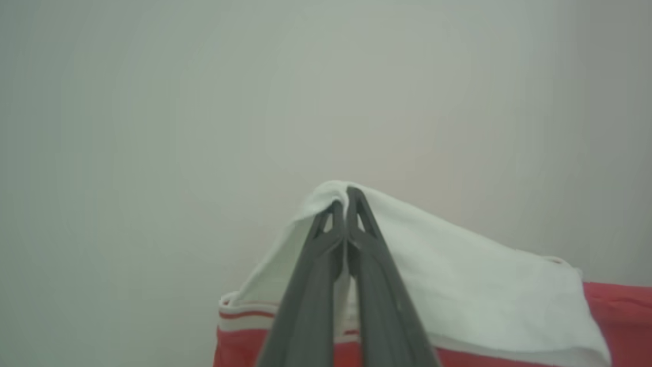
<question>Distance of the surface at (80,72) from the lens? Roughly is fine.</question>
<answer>Somewhere near 25 cm.</answer>
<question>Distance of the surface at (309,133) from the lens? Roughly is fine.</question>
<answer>Somewhere near 34 cm.</answer>
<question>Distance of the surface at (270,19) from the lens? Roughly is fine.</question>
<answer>Somewhere near 34 cm.</answer>
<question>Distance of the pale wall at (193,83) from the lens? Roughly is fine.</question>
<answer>Somewhere near 29 cm.</answer>
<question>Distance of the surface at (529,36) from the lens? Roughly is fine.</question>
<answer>Somewhere near 42 cm.</answer>
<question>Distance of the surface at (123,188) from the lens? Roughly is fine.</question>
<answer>Somewhere near 27 cm.</answer>
